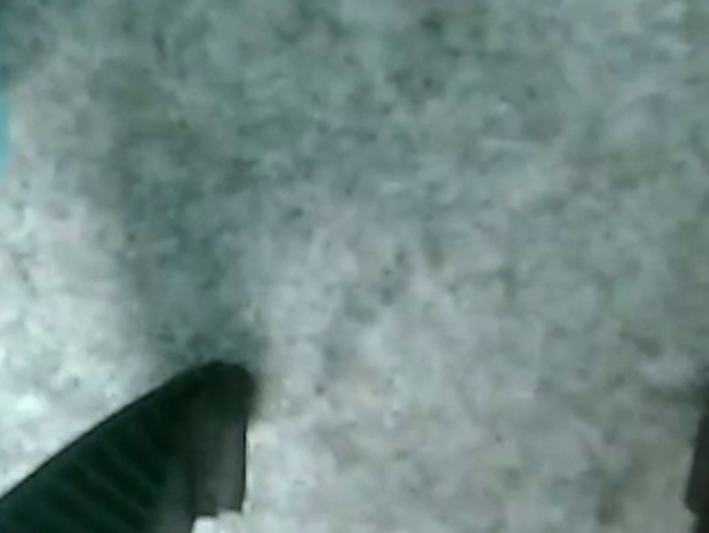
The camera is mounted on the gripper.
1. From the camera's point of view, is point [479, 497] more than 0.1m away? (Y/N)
Y
